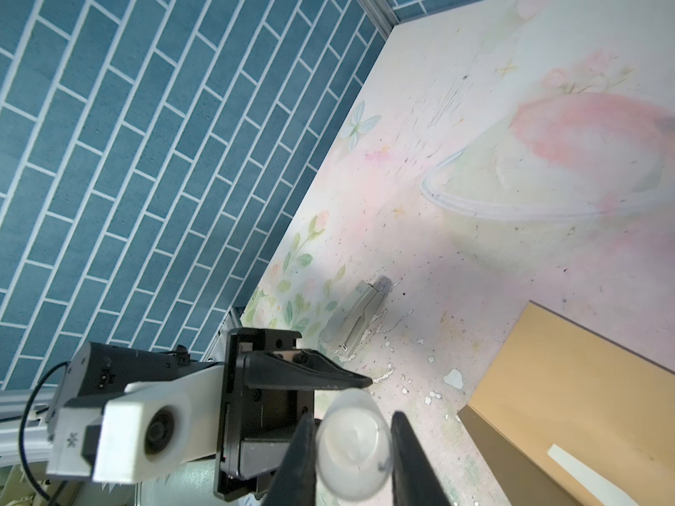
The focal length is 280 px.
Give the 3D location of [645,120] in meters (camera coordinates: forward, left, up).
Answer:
(0.248, -0.276, 0.112)

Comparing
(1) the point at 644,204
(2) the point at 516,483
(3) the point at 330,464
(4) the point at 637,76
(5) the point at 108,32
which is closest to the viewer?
(3) the point at 330,464

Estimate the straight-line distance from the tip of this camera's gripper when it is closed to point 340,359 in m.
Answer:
0.335

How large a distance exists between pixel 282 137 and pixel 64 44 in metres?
0.350

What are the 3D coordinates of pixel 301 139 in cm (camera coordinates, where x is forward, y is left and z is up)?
(67.6, 8.1, 24.4)

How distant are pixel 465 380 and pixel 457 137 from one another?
0.297 meters

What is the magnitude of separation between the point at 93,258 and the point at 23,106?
243 mm

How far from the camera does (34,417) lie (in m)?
0.266

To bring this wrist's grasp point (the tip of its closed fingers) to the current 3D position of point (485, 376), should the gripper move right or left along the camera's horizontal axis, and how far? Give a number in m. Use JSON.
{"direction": "right", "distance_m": 0.142}

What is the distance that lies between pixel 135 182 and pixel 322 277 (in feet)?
1.285

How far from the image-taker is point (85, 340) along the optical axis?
2.020 feet

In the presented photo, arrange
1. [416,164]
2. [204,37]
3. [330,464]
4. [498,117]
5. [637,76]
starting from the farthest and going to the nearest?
[204,37], [416,164], [498,117], [637,76], [330,464]

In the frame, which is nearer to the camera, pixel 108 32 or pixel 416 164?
pixel 416 164

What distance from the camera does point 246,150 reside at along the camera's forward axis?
62.9 cm

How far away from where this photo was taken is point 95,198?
539 millimetres

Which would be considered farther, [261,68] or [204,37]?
[261,68]

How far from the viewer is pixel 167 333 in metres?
0.690

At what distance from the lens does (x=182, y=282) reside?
66.4 centimetres

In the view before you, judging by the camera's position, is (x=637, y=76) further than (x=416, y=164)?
No

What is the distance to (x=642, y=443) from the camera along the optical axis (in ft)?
0.598

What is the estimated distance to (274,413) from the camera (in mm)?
201

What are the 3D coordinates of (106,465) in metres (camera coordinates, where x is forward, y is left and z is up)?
(0.119, 0.095, -0.083)

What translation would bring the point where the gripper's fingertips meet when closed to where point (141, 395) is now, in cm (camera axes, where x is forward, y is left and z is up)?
(4.3, 9.5, -0.8)

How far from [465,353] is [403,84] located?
0.456 m

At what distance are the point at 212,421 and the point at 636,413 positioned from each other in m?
0.295

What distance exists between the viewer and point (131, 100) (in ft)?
1.693

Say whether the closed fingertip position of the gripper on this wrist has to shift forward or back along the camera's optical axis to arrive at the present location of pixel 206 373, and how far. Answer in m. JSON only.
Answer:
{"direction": "forward", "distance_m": 0.095}
